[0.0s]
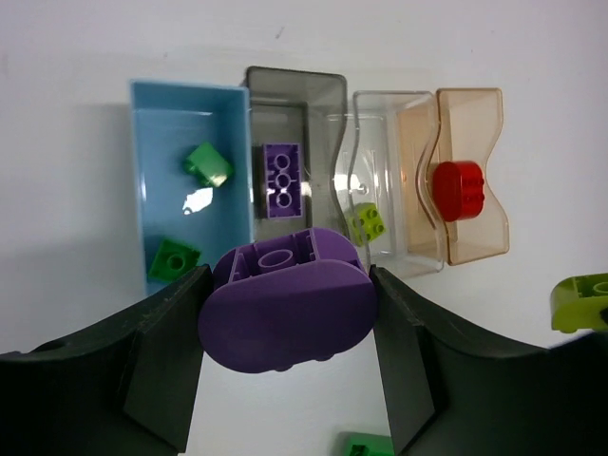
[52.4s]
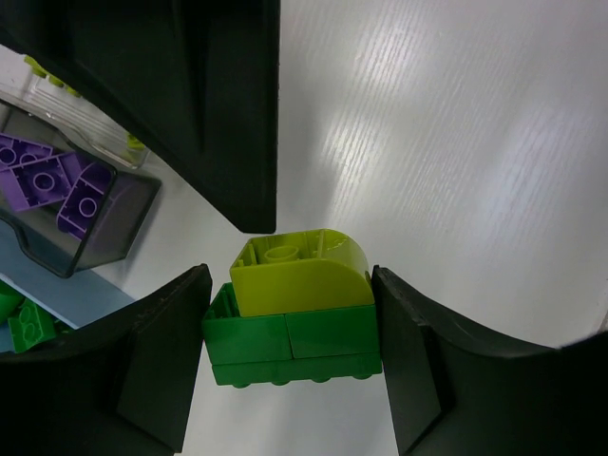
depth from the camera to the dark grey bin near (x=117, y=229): 264 millimeters
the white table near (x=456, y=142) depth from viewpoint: 261 millimeters
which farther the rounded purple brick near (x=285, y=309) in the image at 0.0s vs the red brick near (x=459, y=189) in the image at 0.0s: the red brick
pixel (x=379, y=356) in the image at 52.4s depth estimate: 128 millimeters
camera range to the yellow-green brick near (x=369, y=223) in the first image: 353 millimeters
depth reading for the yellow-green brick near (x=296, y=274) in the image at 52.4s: 120 millimeters
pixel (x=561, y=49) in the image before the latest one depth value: 479 millimeters
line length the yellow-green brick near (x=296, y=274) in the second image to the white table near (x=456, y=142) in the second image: 193 millimeters
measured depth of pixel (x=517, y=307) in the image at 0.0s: 474 millimeters
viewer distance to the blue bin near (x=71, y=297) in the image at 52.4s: 245 millimeters
